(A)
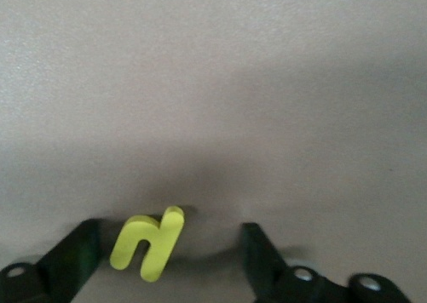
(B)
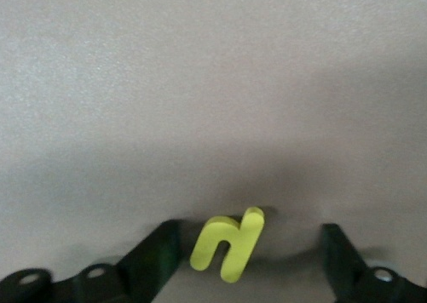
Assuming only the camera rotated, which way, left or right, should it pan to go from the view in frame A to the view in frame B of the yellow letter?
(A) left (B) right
A
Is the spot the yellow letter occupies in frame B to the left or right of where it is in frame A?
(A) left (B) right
B
